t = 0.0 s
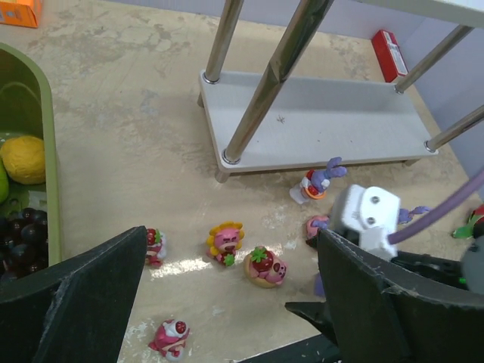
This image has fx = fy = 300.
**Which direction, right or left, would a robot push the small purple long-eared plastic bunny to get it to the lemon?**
Left.

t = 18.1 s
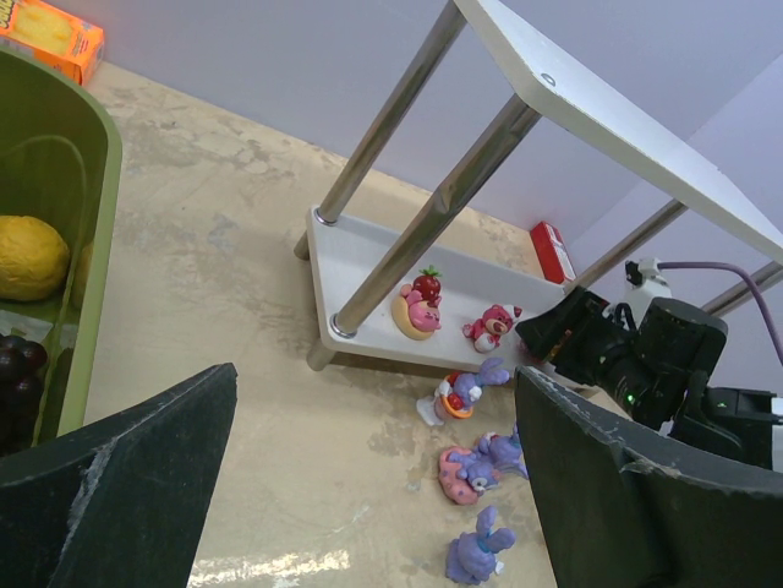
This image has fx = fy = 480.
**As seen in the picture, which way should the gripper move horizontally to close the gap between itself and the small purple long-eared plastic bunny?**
Right.

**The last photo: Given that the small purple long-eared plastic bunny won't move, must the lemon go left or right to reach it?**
Right.

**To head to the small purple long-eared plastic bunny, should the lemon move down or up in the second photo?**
Down.

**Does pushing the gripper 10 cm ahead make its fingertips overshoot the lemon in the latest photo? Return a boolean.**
False

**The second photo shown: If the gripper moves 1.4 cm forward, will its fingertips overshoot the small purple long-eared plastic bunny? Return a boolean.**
False

